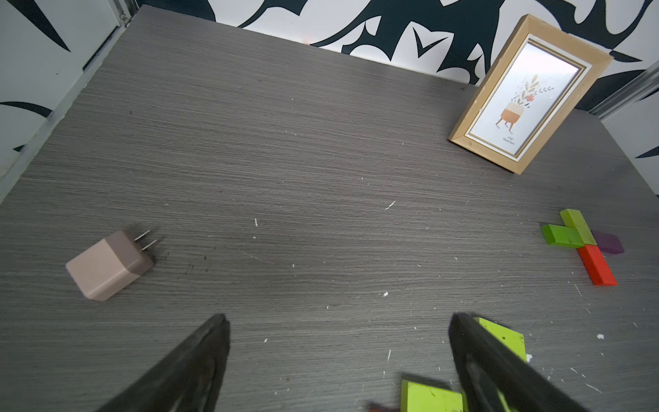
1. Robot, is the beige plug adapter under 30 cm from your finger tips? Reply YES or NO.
YES
